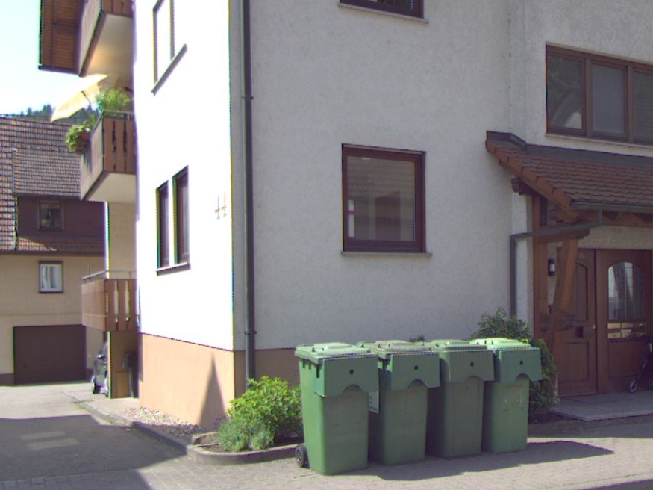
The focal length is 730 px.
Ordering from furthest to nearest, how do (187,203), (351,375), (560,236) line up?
(187,203), (560,236), (351,375)

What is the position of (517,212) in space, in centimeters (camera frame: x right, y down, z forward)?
(252, -41, 950)

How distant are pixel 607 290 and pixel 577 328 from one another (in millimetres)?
1948

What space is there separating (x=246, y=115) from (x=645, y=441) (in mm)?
5441

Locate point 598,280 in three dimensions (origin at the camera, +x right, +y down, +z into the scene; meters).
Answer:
(3.96, 0.48, 10.38)

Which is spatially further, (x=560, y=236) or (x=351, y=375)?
(x=560, y=236)

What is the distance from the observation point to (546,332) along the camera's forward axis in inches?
357

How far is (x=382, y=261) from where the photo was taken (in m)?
8.94

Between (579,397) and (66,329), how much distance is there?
2797 cm

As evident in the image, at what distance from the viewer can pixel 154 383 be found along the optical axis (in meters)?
12.1

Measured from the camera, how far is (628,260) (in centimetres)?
1122

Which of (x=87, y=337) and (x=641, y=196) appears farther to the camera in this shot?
(x=87, y=337)

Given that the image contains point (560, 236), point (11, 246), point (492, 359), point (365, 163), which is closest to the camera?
point (492, 359)

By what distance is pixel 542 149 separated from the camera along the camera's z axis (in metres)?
9.54

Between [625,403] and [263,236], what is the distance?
491 centimetres

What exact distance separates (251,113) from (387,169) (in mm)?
5095

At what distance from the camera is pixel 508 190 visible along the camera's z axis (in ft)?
31.8

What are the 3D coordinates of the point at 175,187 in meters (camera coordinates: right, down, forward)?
(-2.19, -0.79, 11.08)

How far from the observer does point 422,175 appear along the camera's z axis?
926 centimetres

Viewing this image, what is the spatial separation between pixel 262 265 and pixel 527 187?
11.7 ft

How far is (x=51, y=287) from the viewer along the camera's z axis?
1296 inches

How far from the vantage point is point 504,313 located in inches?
325

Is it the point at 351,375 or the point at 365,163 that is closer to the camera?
the point at 351,375
